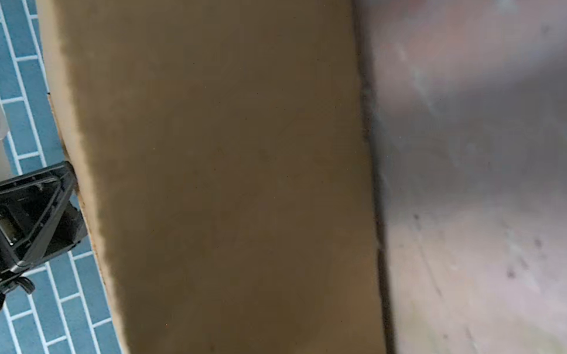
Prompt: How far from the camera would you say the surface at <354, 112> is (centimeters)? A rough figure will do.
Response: Looks like 9cm.

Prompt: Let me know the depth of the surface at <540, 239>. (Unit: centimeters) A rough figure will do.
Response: About 6cm from the camera.

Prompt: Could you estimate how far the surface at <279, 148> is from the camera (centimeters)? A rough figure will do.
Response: Close to 8cm.

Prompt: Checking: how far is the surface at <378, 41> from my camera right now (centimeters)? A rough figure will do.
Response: 8cm.

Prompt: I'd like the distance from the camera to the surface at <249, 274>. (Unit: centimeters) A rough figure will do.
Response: 8cm, roughly.

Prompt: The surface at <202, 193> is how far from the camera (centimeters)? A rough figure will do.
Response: About 7cm.

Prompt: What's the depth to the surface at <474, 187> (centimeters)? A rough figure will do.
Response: Its depth is about 7cm.

